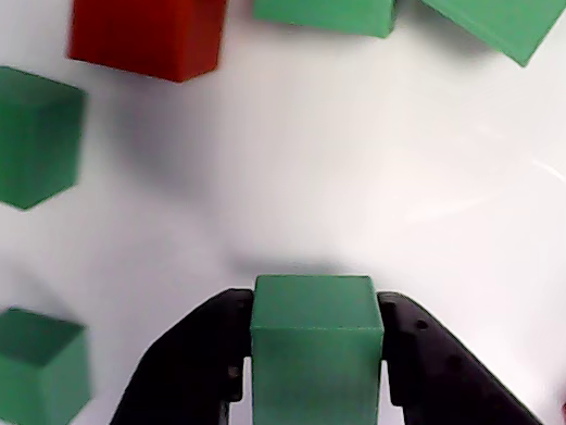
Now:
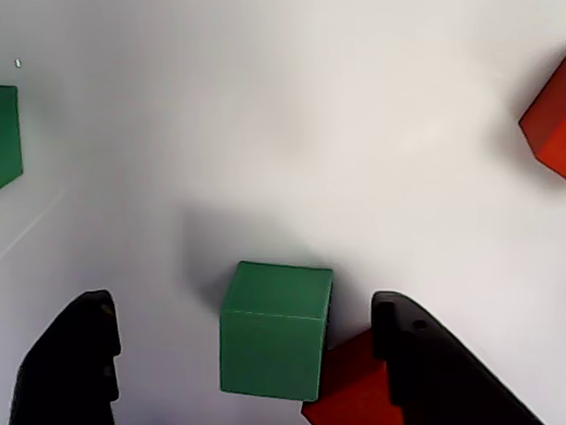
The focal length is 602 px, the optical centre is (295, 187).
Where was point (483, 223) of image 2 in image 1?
out of view
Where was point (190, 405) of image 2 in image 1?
out of view
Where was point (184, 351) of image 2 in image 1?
out of view
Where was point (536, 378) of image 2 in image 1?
out of view
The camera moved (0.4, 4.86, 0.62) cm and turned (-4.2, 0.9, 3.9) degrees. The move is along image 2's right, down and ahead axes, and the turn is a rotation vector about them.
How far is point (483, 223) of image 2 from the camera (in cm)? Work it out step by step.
Match in image 1: out of view, so can't triangulate
Depth ≈ 12.7 cm
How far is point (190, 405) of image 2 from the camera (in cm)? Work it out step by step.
Match in image 1: out of view, so can't triangulate
Depth ≈ 15.8 cm
